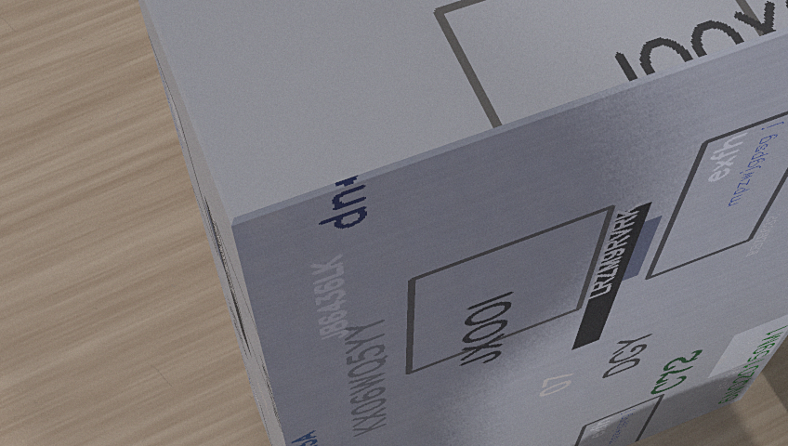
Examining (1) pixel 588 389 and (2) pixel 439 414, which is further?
(1) pixel 588 389

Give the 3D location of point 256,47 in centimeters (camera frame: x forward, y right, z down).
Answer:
(20.1, -2.3, -2.9)

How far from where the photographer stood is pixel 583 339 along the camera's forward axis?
0.30 metres

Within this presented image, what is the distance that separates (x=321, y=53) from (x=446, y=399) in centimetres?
12.3

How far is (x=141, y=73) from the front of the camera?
19.26 inches

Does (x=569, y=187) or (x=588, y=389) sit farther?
(x=588, y=389)

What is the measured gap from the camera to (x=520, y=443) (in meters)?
0.36

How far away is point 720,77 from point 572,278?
0.220 ft

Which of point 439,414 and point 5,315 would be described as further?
point 5,315

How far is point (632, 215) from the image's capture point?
0.800ft

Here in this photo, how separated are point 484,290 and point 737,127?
59 millimetres

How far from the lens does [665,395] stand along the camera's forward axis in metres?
0.38

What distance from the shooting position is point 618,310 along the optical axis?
29.1 cm

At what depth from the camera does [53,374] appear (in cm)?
42.9

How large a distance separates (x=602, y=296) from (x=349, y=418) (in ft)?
0.21

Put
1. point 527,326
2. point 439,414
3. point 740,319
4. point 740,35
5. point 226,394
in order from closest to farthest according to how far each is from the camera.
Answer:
point 740,35 < point 527,326 < point 439,414 < point 740,319 < point 226,394

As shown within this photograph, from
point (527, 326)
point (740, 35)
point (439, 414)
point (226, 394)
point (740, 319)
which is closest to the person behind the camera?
point (740, 35)

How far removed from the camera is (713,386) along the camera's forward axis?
391 mm

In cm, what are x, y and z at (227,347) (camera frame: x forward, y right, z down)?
(43.4, -5.9, 4.4)

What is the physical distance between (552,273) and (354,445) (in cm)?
7.7

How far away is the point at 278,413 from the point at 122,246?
0.21 metres

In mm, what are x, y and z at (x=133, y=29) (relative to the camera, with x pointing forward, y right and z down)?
(500, -107, -79)

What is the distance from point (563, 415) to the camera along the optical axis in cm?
35.2
